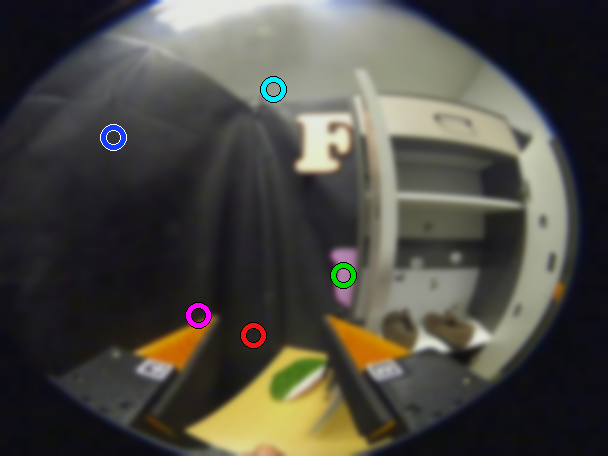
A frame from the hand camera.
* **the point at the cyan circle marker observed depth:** 95 centimetres
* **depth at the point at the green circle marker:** 84 centimetres
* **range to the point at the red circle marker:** 78 centimetres
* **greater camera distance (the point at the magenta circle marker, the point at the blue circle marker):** The point at the magenta circle marker
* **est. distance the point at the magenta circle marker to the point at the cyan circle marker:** 135 centimetres
